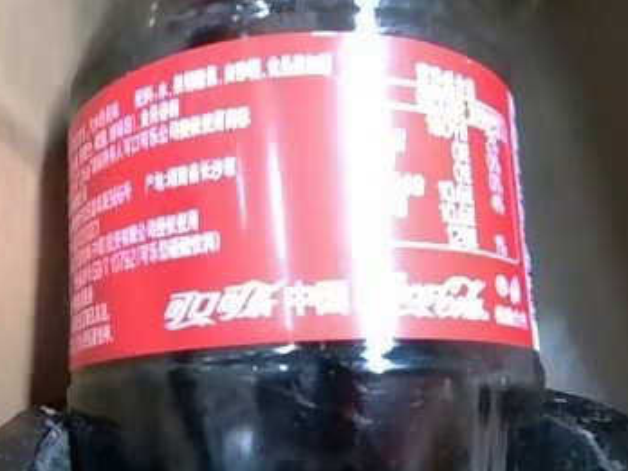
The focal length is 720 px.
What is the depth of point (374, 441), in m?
0.074
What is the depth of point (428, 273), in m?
0.078
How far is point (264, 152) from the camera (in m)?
0.077
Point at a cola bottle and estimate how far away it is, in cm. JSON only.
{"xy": [305, 367], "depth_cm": 7.4}
